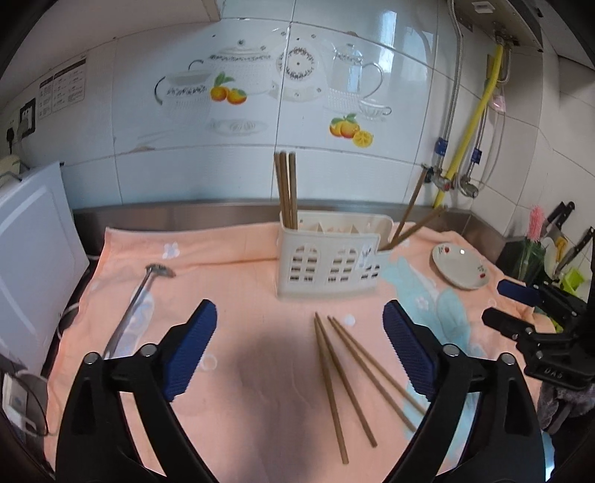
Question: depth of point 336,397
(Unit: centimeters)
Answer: That's 25.0 cm.

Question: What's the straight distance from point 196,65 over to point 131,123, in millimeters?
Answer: Just about 161 mm.

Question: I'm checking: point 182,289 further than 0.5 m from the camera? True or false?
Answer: false

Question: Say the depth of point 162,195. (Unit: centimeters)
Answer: That's 39.8 cm.

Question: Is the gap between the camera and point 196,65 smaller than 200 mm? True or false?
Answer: false

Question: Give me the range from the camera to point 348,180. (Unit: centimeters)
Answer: Looks like 47.7 cm.

